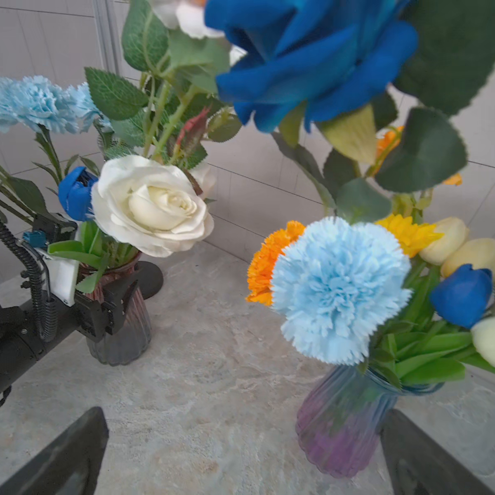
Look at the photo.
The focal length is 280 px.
Q: Which gripper side, right or left, should face away from the single light blue carnation for a sideways push, as the camera sees it?
A: left
Q: Suppose the right side of the image were blacked out. Would the single light blue carnation be hidden?
A: yes
